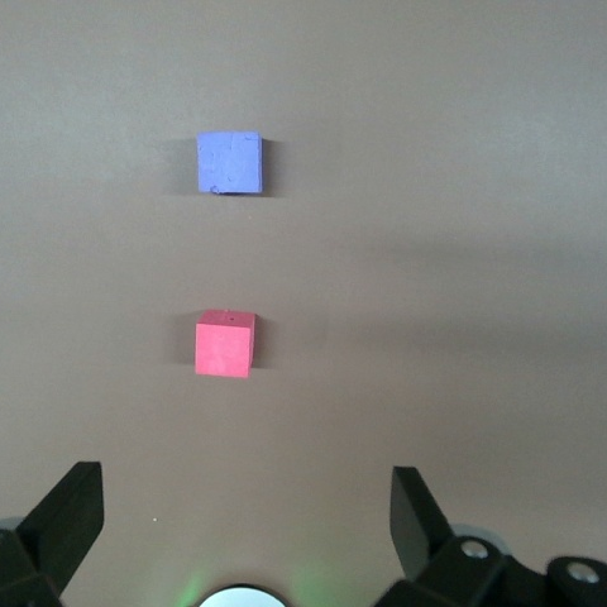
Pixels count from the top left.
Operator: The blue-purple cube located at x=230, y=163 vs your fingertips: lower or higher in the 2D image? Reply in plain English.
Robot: The blue-purple cube located at x=230, y=163 is higher in the 2D image.
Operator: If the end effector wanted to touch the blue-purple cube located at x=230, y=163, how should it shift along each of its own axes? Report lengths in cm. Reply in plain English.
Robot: Using the gripper's own axes, the move from the fingertips to the blue-purple cube located at x=230, y=163 is 3.8 cm to the left, 17.9 cm up and 34.6 cm forward.
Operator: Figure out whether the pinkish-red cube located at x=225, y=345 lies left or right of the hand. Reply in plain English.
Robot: To center on the pinkish-red cube located at x=225, y=345, the arm must translate left.
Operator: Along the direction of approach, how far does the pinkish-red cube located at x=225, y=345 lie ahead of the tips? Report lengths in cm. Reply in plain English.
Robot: Moving straight along its axis, the tool tip reaches the level of the pinkish-red cube located at x=225, y=345 after 37.8 cm.
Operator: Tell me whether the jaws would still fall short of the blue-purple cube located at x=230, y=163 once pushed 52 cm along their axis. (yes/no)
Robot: No.
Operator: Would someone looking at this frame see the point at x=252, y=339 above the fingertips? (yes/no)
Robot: Yes.
